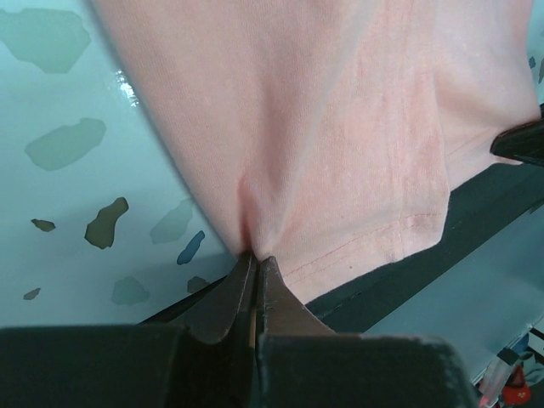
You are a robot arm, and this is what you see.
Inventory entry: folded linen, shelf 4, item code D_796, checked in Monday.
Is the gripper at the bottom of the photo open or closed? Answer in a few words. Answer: Closed on the fabric
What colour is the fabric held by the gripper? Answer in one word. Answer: Pink
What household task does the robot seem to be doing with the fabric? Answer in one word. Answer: Folding
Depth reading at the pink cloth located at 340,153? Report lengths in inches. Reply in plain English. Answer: Maybe 5.7 in.
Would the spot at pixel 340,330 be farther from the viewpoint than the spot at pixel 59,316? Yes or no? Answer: Yes
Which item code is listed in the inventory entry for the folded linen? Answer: The item code listed is D_796.
